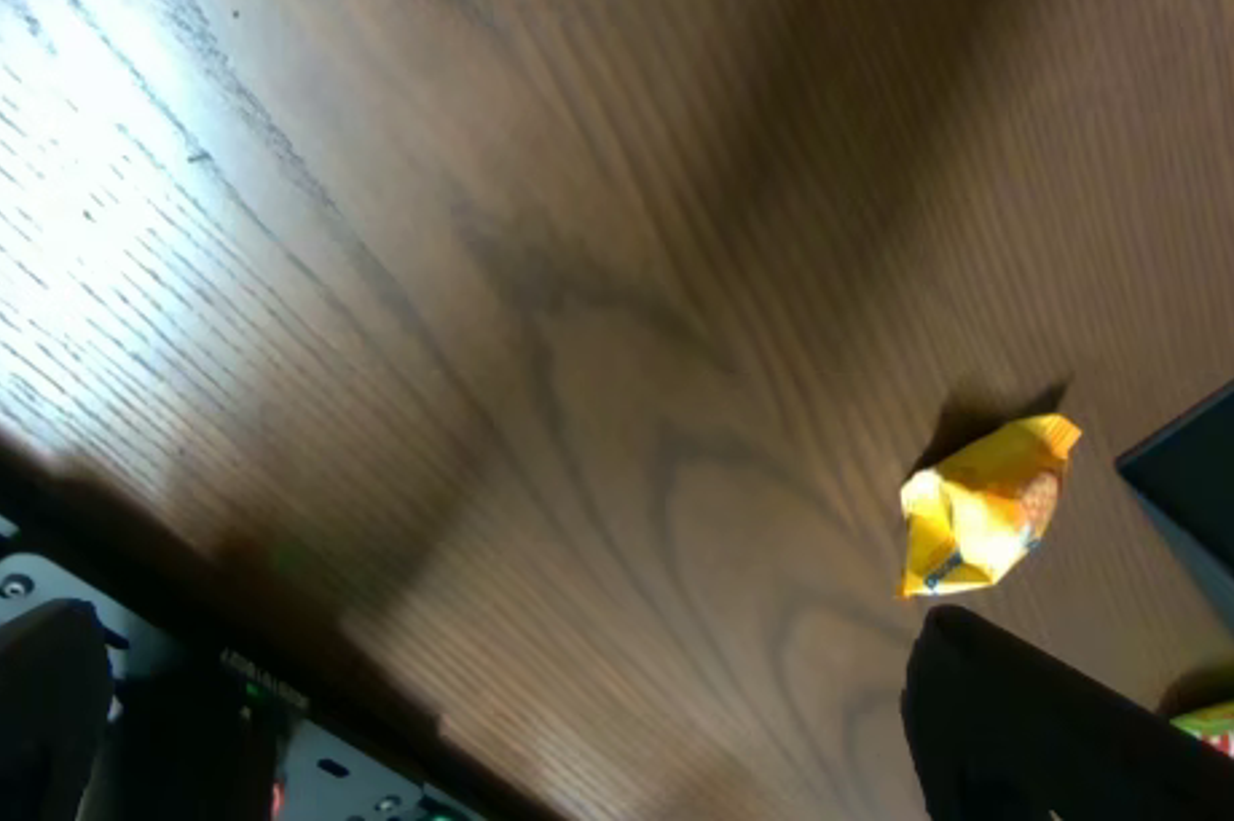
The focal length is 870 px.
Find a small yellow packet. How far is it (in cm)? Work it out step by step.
Position in the image: (980, 500)
Endpoints: (958, 453), (1016, 559)
Span in the image = sqrt((1016 - 958)**2 + (559 - 453)**2) = 121 px
True span ~ 4.3 cm
Depth = focal length * true span / span in the image = 870 * 4.3 / 121 = 30.9 cm
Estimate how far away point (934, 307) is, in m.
0.305
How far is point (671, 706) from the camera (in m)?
0.406
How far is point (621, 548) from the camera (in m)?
0.343
